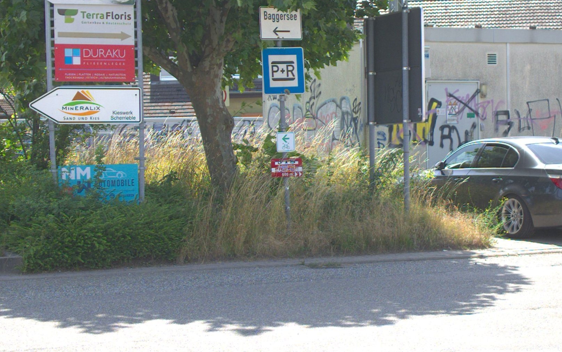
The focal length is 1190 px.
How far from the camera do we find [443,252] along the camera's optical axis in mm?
14956

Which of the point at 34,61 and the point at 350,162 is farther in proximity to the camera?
the point at 350,162

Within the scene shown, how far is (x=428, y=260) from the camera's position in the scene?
47.5 ft

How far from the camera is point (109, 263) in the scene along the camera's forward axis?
43.8 ft

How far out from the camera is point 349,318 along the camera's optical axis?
10.3 m

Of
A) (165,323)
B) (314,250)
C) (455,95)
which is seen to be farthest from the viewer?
(455,95)

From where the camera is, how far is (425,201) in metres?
15.9

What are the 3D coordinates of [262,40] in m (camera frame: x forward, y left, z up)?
(15.37, 0.24, 1.74)

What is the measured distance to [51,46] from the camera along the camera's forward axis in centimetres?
1638

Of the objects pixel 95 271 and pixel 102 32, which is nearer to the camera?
pixel 95 271

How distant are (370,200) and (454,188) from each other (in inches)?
43.8

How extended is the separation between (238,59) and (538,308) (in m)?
5.95

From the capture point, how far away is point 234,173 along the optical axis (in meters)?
17.0

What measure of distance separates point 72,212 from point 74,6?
2.54m

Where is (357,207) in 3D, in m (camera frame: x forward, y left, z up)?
(15.42, -0.99, -0.40)

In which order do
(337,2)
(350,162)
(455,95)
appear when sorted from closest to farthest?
(337,2)
(350,162)
(455,95)

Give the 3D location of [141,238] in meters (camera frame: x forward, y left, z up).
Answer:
(13.53, 1.59, -0.71)

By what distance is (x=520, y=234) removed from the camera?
16.7 m

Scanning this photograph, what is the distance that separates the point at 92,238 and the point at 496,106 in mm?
12601

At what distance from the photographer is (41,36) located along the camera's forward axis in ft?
53.5

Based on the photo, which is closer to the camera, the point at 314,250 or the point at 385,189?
the point at 314,250

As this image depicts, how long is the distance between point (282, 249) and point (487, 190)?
13.9 ft

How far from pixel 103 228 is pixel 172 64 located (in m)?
4.12
